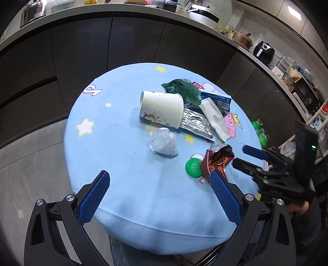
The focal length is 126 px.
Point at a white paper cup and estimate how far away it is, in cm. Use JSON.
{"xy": [161, 108], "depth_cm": 22.5}
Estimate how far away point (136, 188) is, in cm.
17.8
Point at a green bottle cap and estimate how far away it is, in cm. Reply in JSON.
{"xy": [194, 168], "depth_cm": 21.7}
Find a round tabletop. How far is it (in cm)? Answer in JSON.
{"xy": [127, 194], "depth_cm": 16.8}
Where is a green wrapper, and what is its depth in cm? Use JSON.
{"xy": [182, 89], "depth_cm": 28.1}
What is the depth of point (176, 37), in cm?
67.7
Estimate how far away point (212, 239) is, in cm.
15.2
